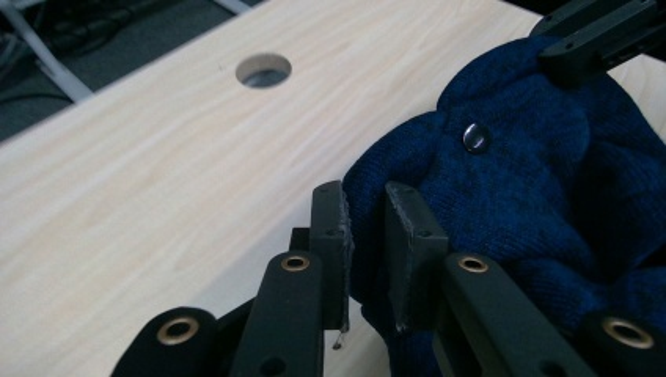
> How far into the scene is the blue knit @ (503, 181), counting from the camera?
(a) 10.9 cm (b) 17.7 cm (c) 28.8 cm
a
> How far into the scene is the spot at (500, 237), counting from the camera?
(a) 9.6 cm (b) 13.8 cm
a
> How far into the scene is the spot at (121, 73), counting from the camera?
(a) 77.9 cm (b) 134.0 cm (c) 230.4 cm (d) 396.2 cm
b
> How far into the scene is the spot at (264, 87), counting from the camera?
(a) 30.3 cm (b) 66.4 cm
a
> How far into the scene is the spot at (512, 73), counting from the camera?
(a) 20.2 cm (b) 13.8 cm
b
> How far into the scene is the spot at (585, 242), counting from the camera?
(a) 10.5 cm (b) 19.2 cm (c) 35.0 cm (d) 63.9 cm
a
